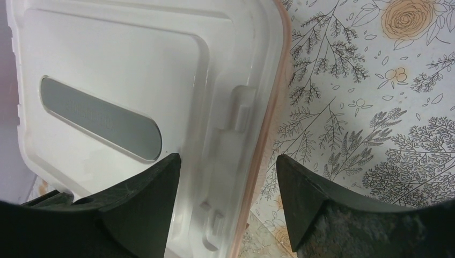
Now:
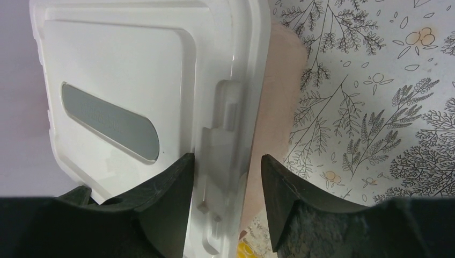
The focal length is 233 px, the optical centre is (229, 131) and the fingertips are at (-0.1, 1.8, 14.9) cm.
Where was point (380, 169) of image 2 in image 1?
[354, 179]
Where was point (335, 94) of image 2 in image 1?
[323, 112]
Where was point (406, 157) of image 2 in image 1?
[376, 170]
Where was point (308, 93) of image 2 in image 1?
[299, 108]
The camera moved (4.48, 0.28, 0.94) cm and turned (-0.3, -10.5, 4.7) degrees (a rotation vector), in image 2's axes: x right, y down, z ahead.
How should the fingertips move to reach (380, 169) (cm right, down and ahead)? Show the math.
Match in image 1: (354, 179)
Lens distortion: small
With the camera's turn undone = (354, 179) rotated by (0.3, 10.5, -4.7) degrees = (420, 170)
Disparity in x = 420 − 380 = 40 px
Pixels from centre = 420 − 229 = 191 px
Depth = (focal length × move right − pixels from centre × move ahead) / disparity = (233 × 4.48 − 191 × 0.94) / 40 = (1043.84 − 179.54) / 40 = 864.3 / 40 = 21.6 cm
Right of the camera ≈ 14.2 cm
Down from the camera ≈ 3.5 cm
Offset = (right, down, depth) − fingertips = (14.2, 3.5, 21.6) − (-0.1, 1.8, 14.9) = (14.3, 1.7, 6.7) cm
Is that point where the fingertips would close? no
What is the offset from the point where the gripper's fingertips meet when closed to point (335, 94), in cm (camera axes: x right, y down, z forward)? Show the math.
Match in image 1: (323, 112)
Lens distortion: small
With the camera's turn undone = (323, 112) rotated by (0.3, 10.5, -4.7) degrees = (375, 99)
Disparity in x = 375 − 335 = 40 px
Pixels from centre = 375 − 229 = 146 px
Depth = (focal length × move right − pixels from centre × move ahead) / disparity = (233 × 4.48 − 146 × 0.94) / 40 = (1043.84 − 137.24) / 40 = 906.6 / 40 = 22.7 cm
Right of the camera = (x − centre x) × depth / focal length = (335 − 229) × 22.7 / 233 = 10.3 cm
Down from the camera = (y − centre y) × depth / focal length = (94 − 131) × 22.7 / 233 = -3.6 cm
Offset = (right, down, depth) − fingertips = (10.3, -3.6, 22.7) − (-0.1, 1.8, 14.9) = (10.4, -5.4, 7.8) cm
Is that point where the fingertips would close? no
